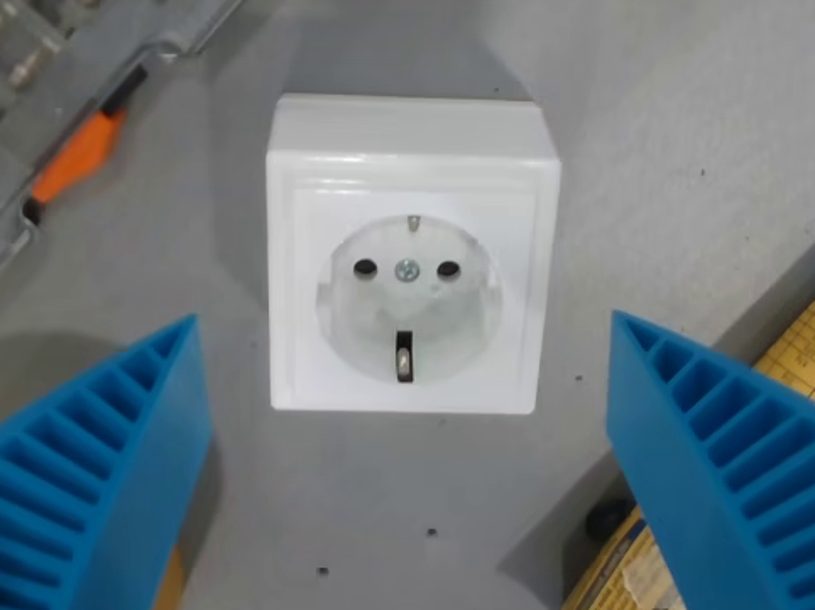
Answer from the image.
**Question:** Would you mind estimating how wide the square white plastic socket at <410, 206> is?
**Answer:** 6.0 centimetres

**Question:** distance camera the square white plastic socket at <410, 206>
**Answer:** 21.0 centimetres

